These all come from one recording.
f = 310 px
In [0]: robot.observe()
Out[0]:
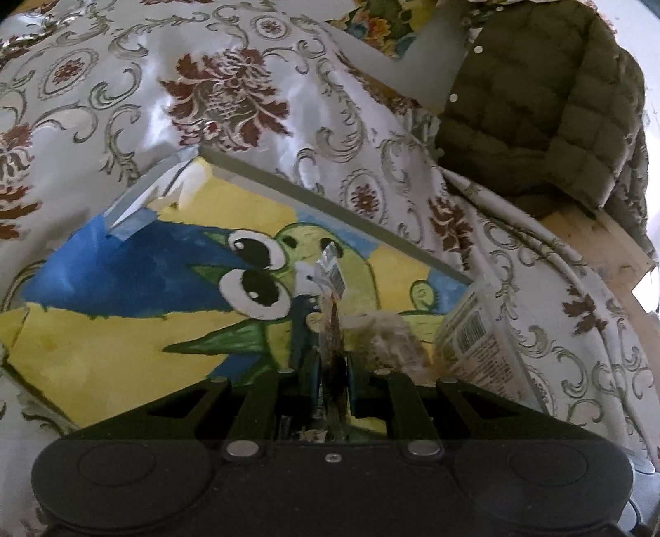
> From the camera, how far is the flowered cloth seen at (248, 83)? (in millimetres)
297 mm
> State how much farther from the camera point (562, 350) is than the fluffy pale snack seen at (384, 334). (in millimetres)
94 mm
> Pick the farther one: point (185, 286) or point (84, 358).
Point (185, 286)
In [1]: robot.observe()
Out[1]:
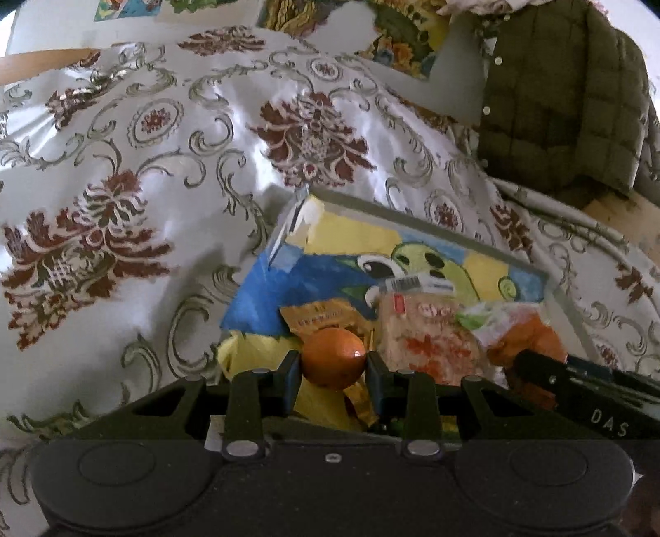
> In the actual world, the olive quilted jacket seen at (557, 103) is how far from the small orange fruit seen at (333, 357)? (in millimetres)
697 mm
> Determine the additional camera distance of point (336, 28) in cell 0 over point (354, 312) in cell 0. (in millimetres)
357 mm
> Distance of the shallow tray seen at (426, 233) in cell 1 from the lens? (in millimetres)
347 mm
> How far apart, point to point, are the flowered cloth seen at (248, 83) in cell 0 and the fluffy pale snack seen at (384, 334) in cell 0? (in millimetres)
316 mm
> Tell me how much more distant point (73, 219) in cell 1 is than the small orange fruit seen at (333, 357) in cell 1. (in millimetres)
57 mm
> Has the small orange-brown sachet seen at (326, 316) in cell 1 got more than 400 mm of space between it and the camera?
Nope
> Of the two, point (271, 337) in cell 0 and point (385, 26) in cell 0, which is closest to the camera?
Point (271, 337) in cell 0
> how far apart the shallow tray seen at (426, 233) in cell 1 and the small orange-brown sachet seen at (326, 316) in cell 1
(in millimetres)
185 mm
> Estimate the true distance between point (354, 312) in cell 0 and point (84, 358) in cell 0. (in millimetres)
197 mm
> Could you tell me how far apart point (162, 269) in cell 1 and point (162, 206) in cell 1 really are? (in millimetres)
84 mm
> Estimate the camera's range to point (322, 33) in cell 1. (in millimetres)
643 mm
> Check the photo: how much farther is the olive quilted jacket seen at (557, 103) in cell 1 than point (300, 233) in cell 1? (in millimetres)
152 mm
